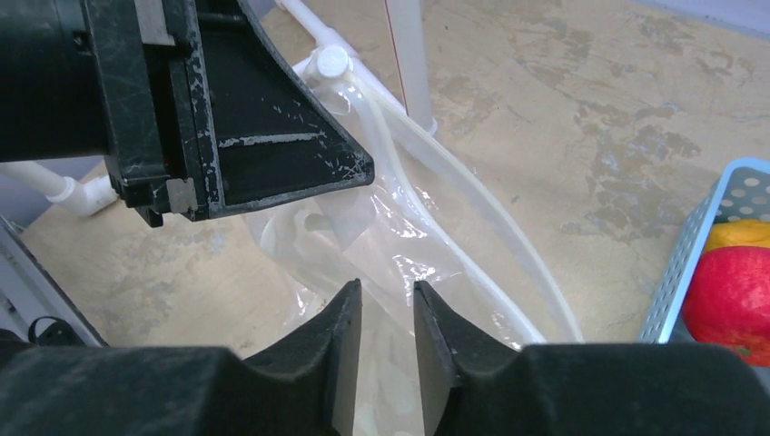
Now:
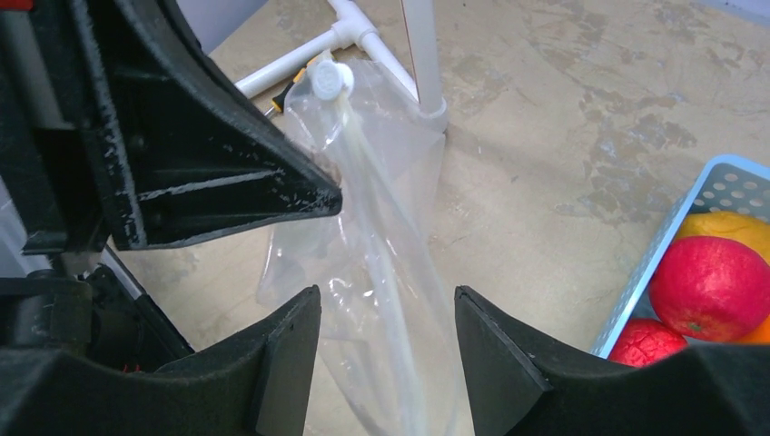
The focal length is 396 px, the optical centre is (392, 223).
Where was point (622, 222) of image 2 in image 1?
[635, 239]
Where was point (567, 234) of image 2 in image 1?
[578, 255]
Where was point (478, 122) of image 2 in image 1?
[470, 142]
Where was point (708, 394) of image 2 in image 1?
on the gripper
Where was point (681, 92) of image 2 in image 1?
[677, 101]
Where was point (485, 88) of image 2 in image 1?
[475, 108]
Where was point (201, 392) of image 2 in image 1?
on the gripper
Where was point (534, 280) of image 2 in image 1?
[547, 307]
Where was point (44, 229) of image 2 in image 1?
moved
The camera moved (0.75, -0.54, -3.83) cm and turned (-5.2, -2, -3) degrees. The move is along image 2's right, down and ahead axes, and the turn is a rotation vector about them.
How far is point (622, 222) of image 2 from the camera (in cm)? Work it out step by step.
In image 1: (635, 239)
Lens distortion: small
Without the rotation = (635, 239) rotated by (5.2, 2, 3) degrees = (654, 216)
Parallax in x = 654 - 622 = 32 px
Pixels from centre = 654 - 392 = 262 px
Depth = (focal length × move right - pixels from centre × move ahead) / parallax = (396 × 0.75 - 262 × (-3.83)) / 32 = (297 - (-1003.46)) / 32 = 1300.46 / 32 = 40.6 cm
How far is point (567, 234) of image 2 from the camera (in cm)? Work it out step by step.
In image 1: (578, 255)
Lens distortion: small
Without the rotation = (578, 255) rotated by (5.2, 2, 3) degrees = (593, 229)
Parallax in x = 593 - 567 = 26 px
Pixels from centre = 593 - 392 = 201 px
Depth = (focal length × move right - pixels from centre × move ahead) / parallax = (396 × 0.75 - 201 × (-3.83)) / 26 = (297 - (-769.83)) / 26 = 1066.83 / 26 = 41.0 cm
